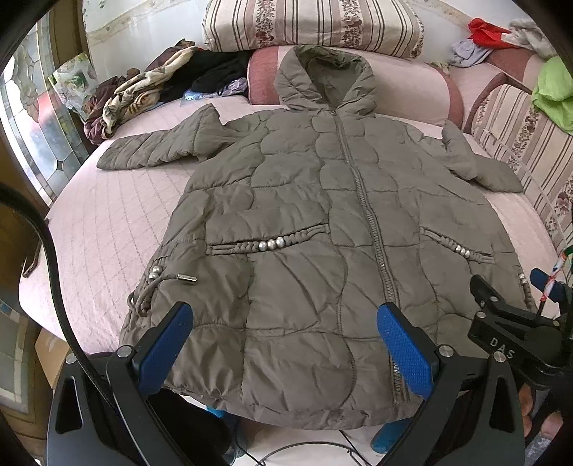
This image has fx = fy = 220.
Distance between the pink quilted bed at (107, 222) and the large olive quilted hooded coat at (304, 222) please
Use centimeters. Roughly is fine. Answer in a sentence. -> As the crow flies, the pink quilted bed at (107, 222) to the large olive quilted hooded coat at (304, 222) is 34 centimeters.
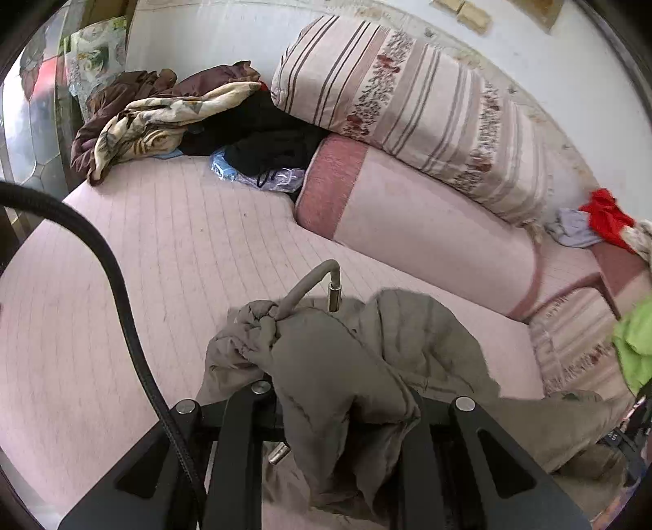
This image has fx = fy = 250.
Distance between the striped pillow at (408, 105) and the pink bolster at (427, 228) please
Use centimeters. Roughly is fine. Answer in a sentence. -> As the crow flies, the striped pillow at (408, 105) to the pink bolster at (427, 228) is 28 centimeters.
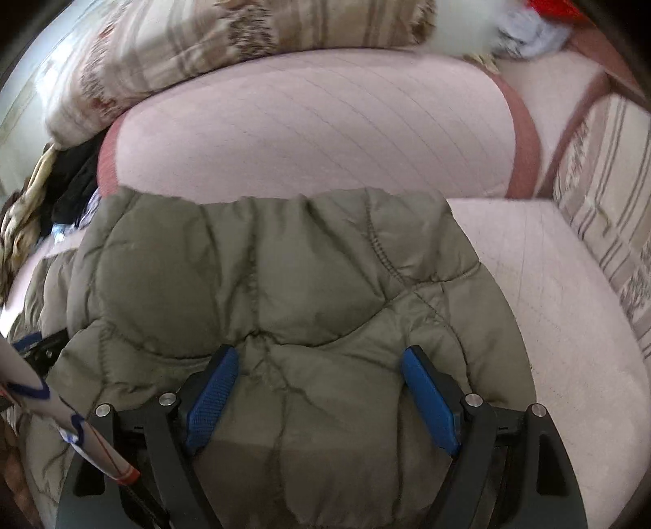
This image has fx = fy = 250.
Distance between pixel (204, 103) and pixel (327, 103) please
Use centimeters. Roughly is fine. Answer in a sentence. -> As the crow flies, pixel (204, 103) to pixel (327, 103) is 17 centimeters.
